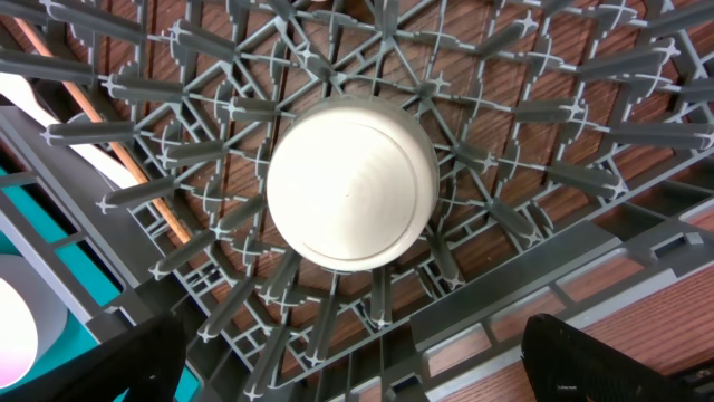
In the left-right direction, the upturned bowl at (351,184) is displaced from the claw by 0.002 meters left.
The remaining forward travel before the fingers are even with the upturned bowl at (351,184) is 0.116 meters.
